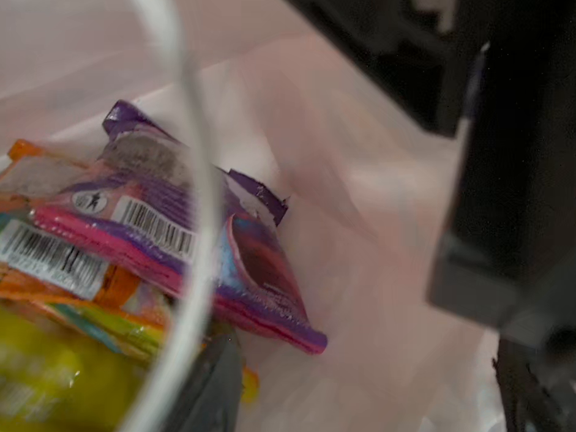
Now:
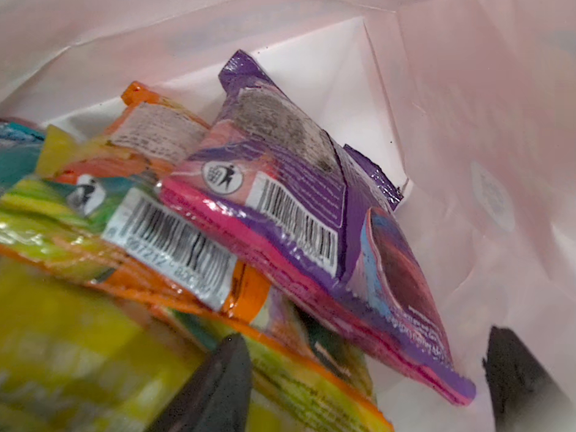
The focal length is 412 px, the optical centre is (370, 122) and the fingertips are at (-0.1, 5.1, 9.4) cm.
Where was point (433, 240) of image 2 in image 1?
[307, 235]
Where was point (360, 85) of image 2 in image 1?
[239, 118]
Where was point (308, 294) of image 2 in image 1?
[169, 281]
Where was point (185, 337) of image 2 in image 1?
[64, 324]
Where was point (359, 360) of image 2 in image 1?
[228, 331]
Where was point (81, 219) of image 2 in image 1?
out of view
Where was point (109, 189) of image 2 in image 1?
out of view
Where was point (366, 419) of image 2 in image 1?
[229, 371]
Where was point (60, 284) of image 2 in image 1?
out of view
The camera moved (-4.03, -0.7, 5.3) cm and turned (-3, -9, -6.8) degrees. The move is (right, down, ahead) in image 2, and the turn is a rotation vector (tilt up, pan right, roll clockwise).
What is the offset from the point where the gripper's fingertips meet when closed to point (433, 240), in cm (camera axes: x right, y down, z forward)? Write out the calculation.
Match in image 1: (307, 235)
Lens distortion: small
Without the rotation = (307, 235) rotated by (3, 9, 6.8) degrees = (361, 207)
Shift in x = 361 - 433 = -72 px
Pixels from centre = 361 - 370 = -9 px
Depth = (focal length * move right - pixels from centre * move ahead) / shift = (412 * (-4.03) - (-9) * 5.3) / (-72) = (-1660.36 - (-47.7)) / (-72) = -1612.66 / (-72) = 22.4 cm
Right of the camera: about 3.4 cm
Down from the camera: about 6.0 cm
Offset = (right, down, depth) - fingertips = (3.4, 6.0, 22.4) - (-0.1, 5.1, 9.4) = (3.5, 0.9, 13.0) cm
If I closed now, would that point be between the fingertips? no
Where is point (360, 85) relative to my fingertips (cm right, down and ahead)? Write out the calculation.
Match in image 1: (239, 118)
Lens distortion: small
Without the rotation = (239, 118) rotated by (3, 9, 6.8) degrees = (310, 86)
Shift in x = 310 - 360 = -50 px
Pixels from centre = 310 - 370 = -60 px
Depth = (focal length * move right - pixels from centre * move ahead) / shift = (412 * (-4.03) - (-60) * 5.3) / (-50) = (-1660.36 - (-318)) / (-50) = -1342.36 / (-50) = 26.8 cm
Right of the camera: about -0.6 cm
Down from the camera: about -2.2 cm
Offset = (right, down, depth) - fingertips = (-0.6, -2.2, 26.8) - (-0.1, 5.1, 9.4) = (-0.5, -7.3, 17.4) cm
If I closed now, would that point be between the fingertips? no
